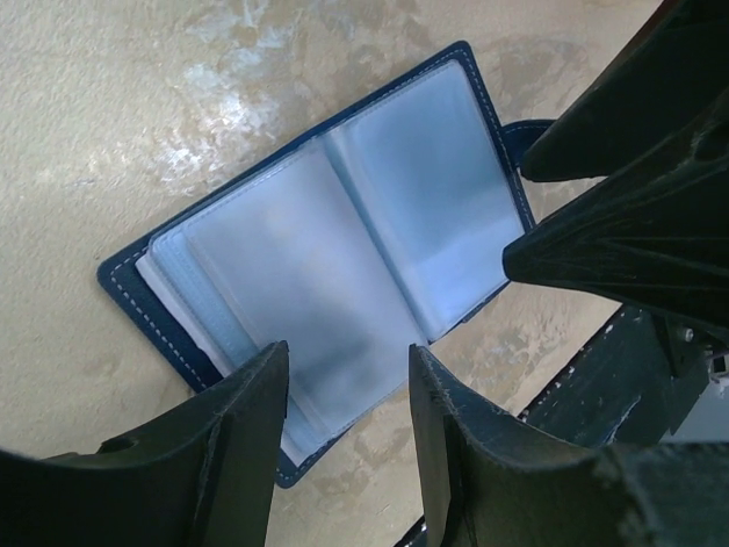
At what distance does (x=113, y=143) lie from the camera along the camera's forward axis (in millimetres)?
132

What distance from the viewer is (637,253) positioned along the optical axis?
12.6 centimetres

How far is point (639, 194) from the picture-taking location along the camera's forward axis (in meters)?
0.109

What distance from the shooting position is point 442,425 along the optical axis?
0.083m

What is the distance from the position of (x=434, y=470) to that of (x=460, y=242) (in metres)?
0.116

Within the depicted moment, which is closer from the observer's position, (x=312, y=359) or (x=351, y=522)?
(x=312, y=359)

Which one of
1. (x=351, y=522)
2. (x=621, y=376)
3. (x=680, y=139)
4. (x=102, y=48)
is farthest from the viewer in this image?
(x=621, y=376)

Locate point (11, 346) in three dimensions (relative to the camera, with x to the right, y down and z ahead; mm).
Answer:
(-97, 20, 124)

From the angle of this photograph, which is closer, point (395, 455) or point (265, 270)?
point (265, 270)

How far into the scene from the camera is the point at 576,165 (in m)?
0.178

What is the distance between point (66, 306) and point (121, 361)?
0.074ft

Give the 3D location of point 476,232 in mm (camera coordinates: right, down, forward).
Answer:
(49, -18, 196)

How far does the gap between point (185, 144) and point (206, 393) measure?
82 mm

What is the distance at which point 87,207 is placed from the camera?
0.427 ft

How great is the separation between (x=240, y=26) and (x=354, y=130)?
0.050m

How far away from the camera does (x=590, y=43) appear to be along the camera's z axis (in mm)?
246

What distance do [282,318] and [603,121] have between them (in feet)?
0.440

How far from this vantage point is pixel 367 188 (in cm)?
16.8

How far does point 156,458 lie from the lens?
0.199 feet

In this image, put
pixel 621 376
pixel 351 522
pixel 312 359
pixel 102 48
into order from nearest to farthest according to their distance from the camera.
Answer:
pixel 102 48
pixel 312 359
pixel 351 522
pixel 621 376

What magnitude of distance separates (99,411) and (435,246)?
0.131 m

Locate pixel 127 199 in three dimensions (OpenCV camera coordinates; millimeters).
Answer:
(-71, -22, 135)
